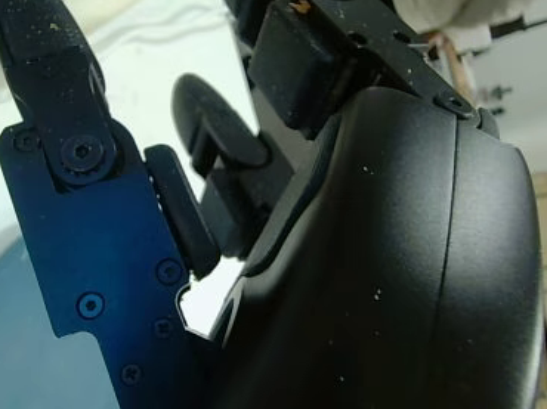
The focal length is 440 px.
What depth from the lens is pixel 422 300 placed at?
0.211 feet

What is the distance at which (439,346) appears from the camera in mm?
63

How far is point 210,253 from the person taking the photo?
0.082 m

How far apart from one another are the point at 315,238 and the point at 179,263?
0.081 feet

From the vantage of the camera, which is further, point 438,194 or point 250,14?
point 250,14

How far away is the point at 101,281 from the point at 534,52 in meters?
3.471

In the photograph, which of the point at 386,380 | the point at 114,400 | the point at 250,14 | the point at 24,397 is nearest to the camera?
the point at 386,380

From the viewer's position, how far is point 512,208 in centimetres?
7.6

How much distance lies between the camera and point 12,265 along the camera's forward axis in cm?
26.2

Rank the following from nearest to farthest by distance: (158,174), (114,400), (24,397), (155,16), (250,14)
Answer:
(158,174)
(250,14)
(24,397)
(114,400)
(155,16)

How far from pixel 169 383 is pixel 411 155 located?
0.175 ft

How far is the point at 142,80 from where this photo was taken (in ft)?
1.281

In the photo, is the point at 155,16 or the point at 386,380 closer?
the point at 386,380

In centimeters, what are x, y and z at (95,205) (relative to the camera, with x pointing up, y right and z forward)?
(0.0, -3.1, 7.5)

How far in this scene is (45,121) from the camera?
0.243ft

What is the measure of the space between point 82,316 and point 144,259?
0.014 meters

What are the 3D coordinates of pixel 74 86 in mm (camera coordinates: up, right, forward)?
(22, -36, 77)

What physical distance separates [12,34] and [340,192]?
0.067 metres

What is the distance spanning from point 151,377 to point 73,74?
5.5cm

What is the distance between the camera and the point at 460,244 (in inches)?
2.74

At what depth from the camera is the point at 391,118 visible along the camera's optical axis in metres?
0.075

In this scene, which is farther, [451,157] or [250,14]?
[250,14]

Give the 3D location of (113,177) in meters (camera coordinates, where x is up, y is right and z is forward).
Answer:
(0.005, -0.029, 0.077)
